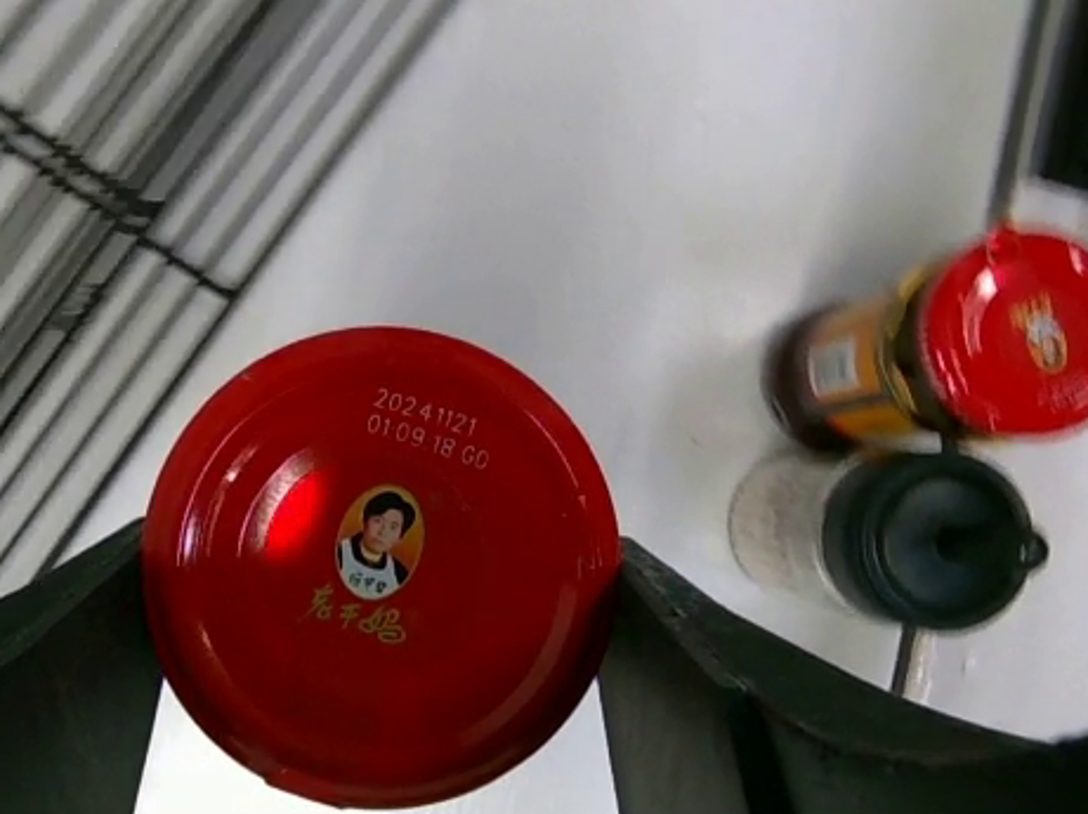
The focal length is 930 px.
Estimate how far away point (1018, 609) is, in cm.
41.1
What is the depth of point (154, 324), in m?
0.403
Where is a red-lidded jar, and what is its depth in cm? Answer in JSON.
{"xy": [381, 539], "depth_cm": 12.5}
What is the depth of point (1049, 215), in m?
0.420
